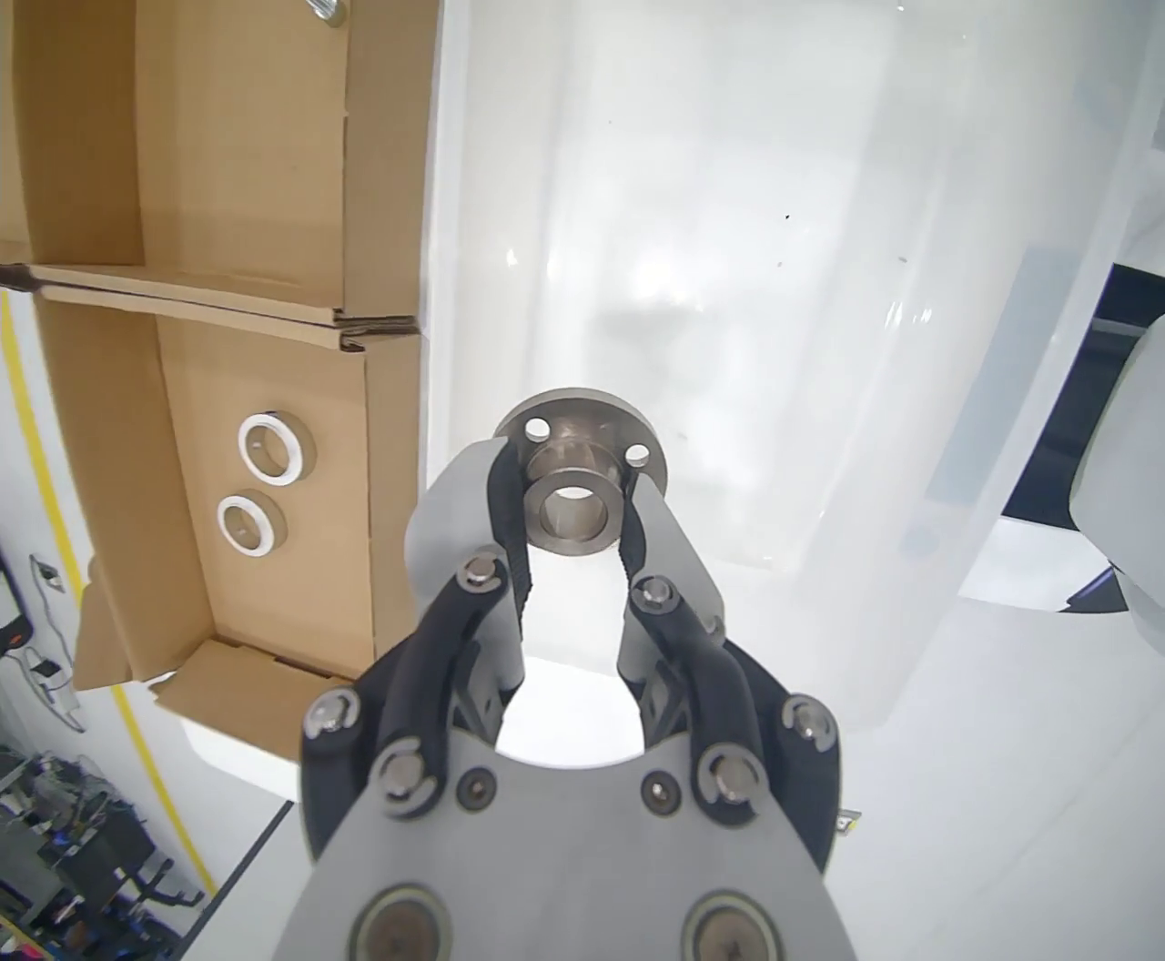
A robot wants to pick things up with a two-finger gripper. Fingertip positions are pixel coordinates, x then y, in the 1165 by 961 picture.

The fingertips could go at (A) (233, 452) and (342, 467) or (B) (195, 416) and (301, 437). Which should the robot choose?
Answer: A

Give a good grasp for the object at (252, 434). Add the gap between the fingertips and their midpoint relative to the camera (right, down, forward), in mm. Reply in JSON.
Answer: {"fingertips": [[258, 397], [308, 493]], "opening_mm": 71, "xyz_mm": [-193, -27, 290]}

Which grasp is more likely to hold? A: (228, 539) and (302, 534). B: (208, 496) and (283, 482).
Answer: A

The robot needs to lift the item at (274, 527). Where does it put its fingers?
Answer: [[229, 480], [285, 559]]

